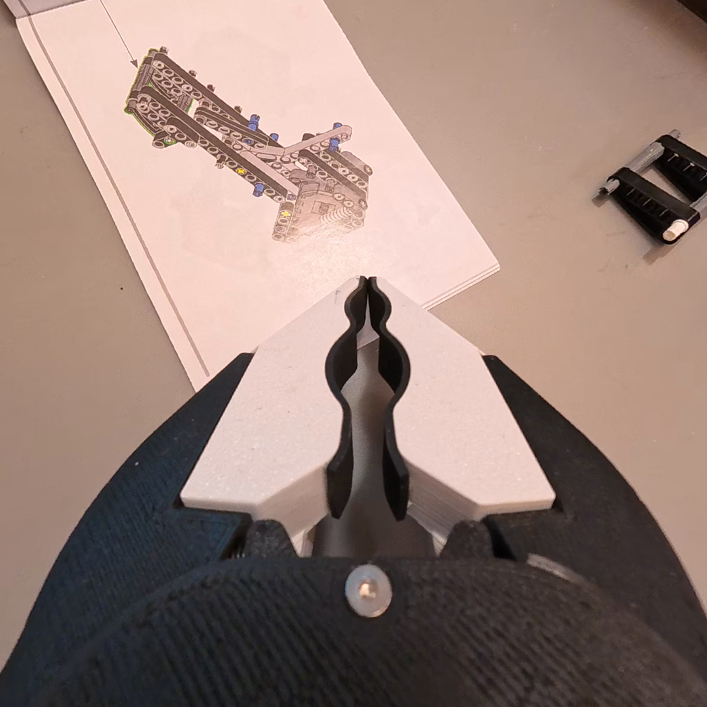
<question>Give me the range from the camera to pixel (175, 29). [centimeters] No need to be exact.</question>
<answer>17 centimeters</answer>
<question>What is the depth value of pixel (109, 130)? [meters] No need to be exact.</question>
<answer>0.16 meters</answer>
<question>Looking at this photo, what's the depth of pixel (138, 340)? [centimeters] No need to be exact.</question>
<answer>14 centimeters</answer>
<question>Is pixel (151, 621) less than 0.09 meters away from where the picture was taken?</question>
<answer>yep</answer>
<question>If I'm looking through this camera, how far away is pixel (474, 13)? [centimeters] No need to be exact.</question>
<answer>19 centimeters</answer>
